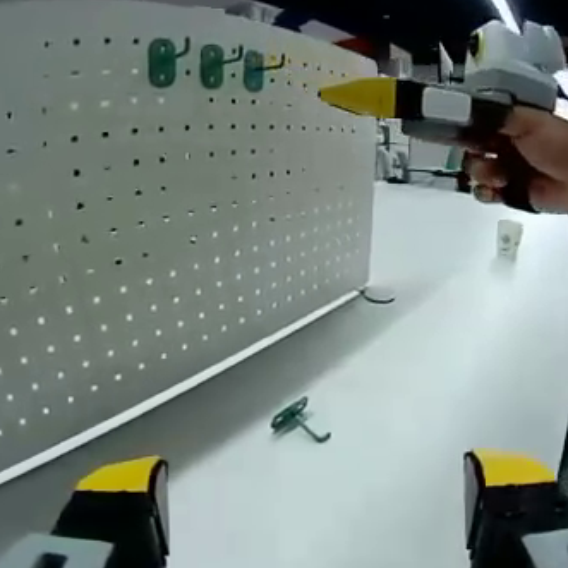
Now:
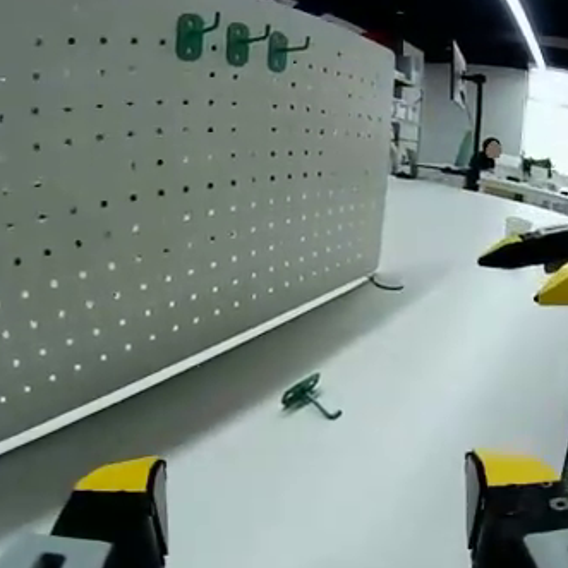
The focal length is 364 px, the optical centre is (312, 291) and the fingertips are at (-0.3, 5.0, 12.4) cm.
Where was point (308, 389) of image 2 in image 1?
[297, 412]
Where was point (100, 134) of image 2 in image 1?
[77, 168]
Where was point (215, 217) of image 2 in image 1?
[199, 242]
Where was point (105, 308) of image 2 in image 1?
[93, 340]
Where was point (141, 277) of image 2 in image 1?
[127, 307]
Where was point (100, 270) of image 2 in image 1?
[87, 303]
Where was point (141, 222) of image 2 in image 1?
[129, 251]
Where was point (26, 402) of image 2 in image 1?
[23, 434]
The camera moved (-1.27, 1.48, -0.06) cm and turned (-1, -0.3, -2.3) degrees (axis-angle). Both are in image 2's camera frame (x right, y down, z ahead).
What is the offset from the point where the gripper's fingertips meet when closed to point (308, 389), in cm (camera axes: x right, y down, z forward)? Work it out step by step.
In image 1: (297, 412)
Lens distortion: too large to triangulate
Estimated depth: about 32.7 cm
Right of the camera: about -0.4 cm
Down from the camera: about 9.1 cm
From the fingertips = (right, down, depth) - fingertips = (-0.4, 9.1, 32.7) - (-0.3, 5.0, 12.4) = (-0.1, 4.1, 20.3) cm
Between the fingers? no
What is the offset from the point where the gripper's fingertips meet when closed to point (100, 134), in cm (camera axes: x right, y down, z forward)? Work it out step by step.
In image 1: (77, 168)
Lens distortion: too large to triangulate
Estimated depth: about 21.7 cm
Right of the camera: about -15.7 cm
Down from the camera: about -11.6 cm
From the fingertips = (right, down, depth) - fingertips = (-15.7, -11.6, 21.7) - (-0.3, 5.0, 12.4) = (-15.4, -16.6, 9.3) cm
Between the fingers? no
